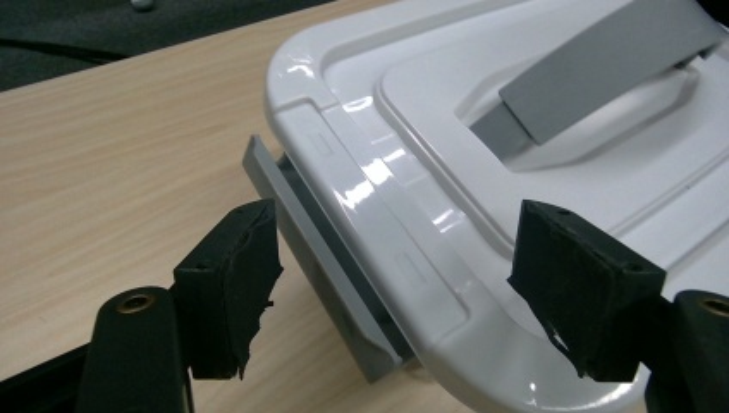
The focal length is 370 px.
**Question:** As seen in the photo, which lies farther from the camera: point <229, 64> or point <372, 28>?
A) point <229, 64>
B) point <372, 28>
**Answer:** A

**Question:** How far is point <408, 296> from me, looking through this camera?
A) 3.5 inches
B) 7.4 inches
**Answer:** A

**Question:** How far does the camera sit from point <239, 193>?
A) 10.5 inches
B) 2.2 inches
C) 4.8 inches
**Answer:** A

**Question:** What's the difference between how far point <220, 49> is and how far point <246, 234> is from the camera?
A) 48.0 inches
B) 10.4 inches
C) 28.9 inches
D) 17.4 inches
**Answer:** B

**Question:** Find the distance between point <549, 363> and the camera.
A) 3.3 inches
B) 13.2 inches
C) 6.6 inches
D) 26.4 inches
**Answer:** A

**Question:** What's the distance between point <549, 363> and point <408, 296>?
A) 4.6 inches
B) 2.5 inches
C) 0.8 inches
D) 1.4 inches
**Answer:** D

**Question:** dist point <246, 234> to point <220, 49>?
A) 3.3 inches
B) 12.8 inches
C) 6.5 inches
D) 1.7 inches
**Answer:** B

